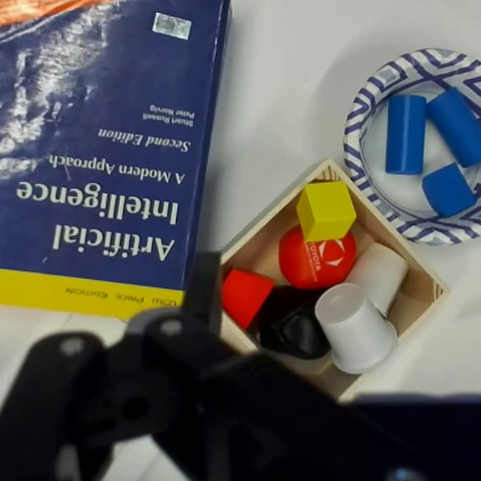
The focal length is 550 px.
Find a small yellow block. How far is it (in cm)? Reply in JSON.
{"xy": [326, 210], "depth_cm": 38.4}
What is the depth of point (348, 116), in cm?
42.9
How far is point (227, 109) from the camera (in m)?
0.453
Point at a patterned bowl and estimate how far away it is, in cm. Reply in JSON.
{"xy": [430, 70], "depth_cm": 44.0}
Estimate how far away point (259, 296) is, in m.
0.403
